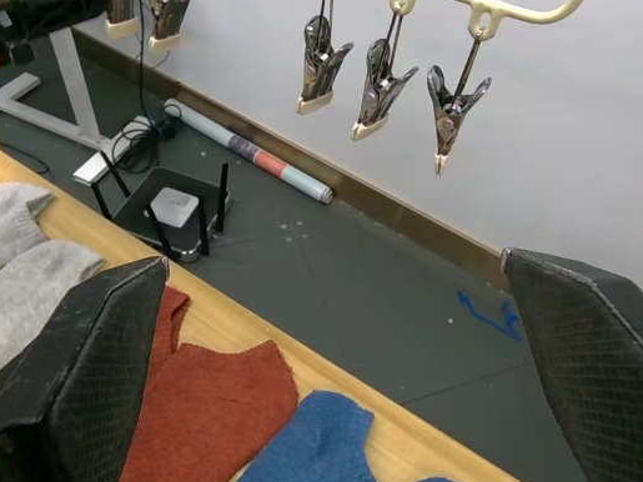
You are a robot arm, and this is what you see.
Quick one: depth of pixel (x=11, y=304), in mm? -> Depth: 348 mm.
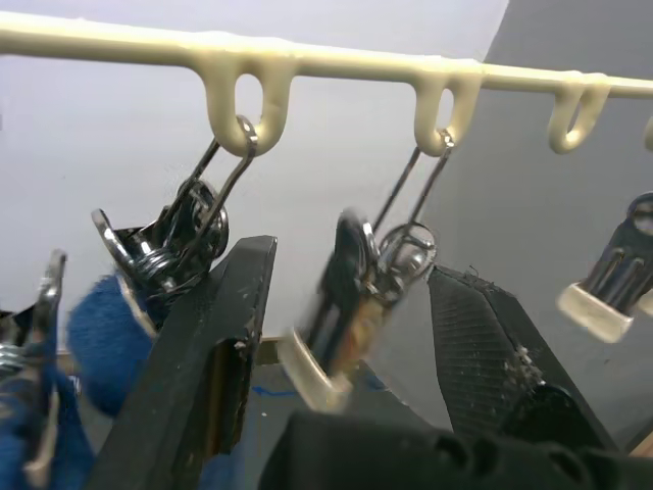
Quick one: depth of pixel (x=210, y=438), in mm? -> Depth: 66 mm.
